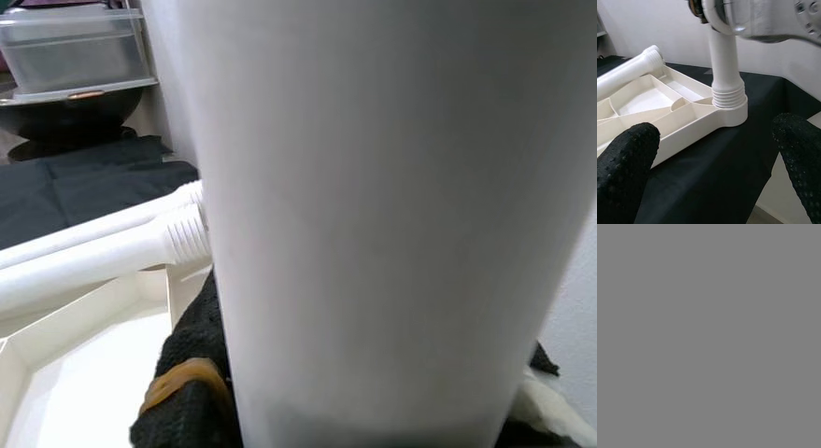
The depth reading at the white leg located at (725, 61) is 25.0 centimetres.
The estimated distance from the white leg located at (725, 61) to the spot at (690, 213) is 19.6 centimetres.
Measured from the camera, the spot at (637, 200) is 7.2 centimetres away.
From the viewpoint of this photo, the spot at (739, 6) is 17.4 centimetres away.
